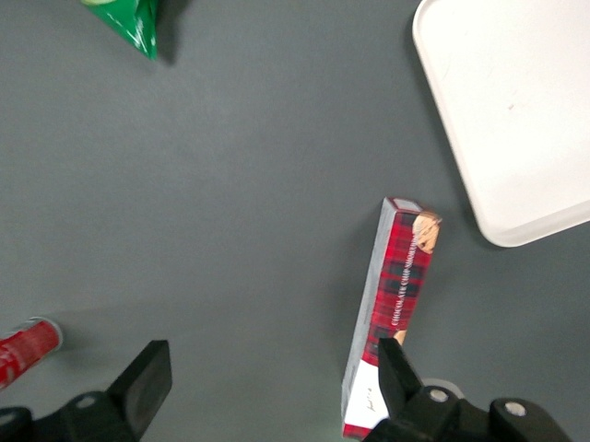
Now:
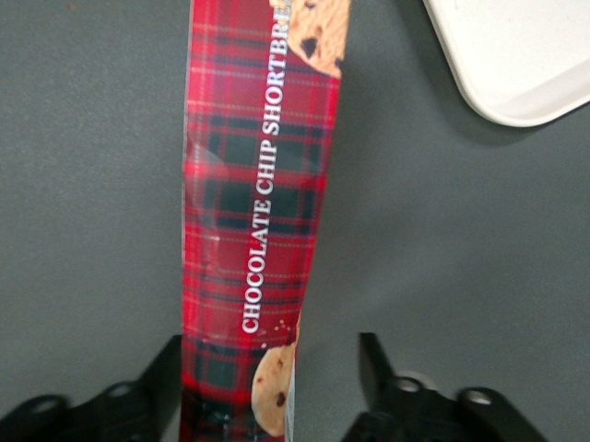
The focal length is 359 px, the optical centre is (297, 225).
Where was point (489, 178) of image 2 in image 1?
[484, 263]
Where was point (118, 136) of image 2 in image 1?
[320, 232]
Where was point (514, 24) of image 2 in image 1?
[501, 199]
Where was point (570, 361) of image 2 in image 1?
[518, 353]
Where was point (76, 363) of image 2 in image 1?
[285, 323]
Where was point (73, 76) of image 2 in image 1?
[306, 208]
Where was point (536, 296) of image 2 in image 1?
[503, 320]
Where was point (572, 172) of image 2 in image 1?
[525, 264]
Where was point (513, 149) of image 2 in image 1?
[497, 252]
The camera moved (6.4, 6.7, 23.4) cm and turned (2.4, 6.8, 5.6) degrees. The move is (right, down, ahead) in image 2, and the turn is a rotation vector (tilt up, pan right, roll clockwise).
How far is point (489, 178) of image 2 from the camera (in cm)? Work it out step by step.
Same point in image 1: (484, 263)
Lens distortion: small
With the camera's turn undone = (484, 263) rotated by (-2.4, -6.8, -5.6) degrees = (437, 260)
Shift in y = 260 − 178 = 82 px
Pixels from centre = 260 − 225 = 35 px
Depth = (focal length × move down − pixels from centre × move ahead) ÷ shift = (359 × 6.7 − 35 × 23.4) ÷ 82 = (2405.3 − 819) ÷ 82 = 1586.3 ÷ 82 = 19.3 cm
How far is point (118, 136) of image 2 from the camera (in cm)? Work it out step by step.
Same point in image 1: (320, 232)
Lens distortion: small
With the camera's turn undone = (320, 232) rotated by (-2.4, -6.8, -5.6) degrees = (279, 247)
Shift in x = 279 − 118 = 161 px
Pixels from centre = 279 − 297 = -18 px
Depth = (focal length × move right − pixels from centre × move ahead) ÷ shift = (359 × 6.4 − (-18) × 23.4) ÷ 161 = (2297.6 − (-421.2)) ÷ 161 = 2718.8 ÷ 161 = 16.9 cm
